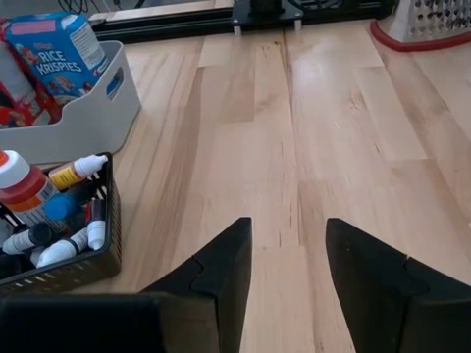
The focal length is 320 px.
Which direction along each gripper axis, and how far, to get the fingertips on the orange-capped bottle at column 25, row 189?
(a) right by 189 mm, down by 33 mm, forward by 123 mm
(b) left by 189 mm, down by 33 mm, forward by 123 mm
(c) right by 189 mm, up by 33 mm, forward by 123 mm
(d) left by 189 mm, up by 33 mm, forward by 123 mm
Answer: (b)
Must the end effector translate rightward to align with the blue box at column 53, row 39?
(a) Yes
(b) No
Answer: (b)
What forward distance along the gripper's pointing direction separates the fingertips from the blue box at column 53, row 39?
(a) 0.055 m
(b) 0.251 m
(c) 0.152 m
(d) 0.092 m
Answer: (b)
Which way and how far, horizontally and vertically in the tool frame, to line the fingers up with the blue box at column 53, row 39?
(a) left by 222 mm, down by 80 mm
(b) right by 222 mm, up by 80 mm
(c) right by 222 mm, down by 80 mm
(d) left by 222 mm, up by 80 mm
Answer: (d)
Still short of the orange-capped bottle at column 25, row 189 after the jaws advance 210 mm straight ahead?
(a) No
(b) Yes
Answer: (a)
